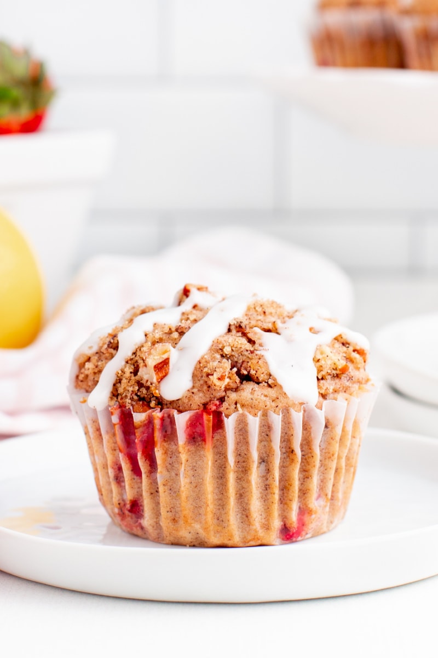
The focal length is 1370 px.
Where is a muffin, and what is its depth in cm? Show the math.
Position in the image: (224, 418)
Edge pixels: (76, 413), (366, 424)
Size in pixels = √((366 − 76)² + (424 − 413)²) = 290 px
True size ≈ 6.9 cm
Distance from the camera = focal length × true size / size in pixels = 1370 × 6.9 / 290 = 32.6 cm
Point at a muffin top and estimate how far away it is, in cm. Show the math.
Position in the image: (221, 358)
Edge pixels: (74, 361), (366, 352)
Size in pixels = √((366 − 74)² + (361 − 352)²) = 292 px
True size ≈ 7.0 cm
Distance from the camera = focal length × true size / size in pixels = 1370 × 7.0 / 292 = 32.8 cm
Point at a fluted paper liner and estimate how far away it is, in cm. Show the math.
Position in the image: (225, 470)
Edge pixels: (94, 473), (356, 465)
Size in pixels = √((356 − 94)² + (473 − 465)²) = 262 px
True size ≈ 6.3 cm
Distance from the camera = focal length × true size / size in pixels = 1370 × 6.3 / 262 = 32.9 cm
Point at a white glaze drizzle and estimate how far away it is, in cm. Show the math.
Position in the image: (216, 323)
Edge pixels: (88, 347), (366, 341)
Size in pixels = √((366 − 88)² + (347 − 341)²) = 278 px
True size ≈ 6.7 cm
Distance from the camera = focal length × true size / size in pixels = 1370 × 6.7 / 278 = 33.0 cm
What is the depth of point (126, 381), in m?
0.327
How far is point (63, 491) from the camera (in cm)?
35.6
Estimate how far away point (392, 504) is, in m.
0.341
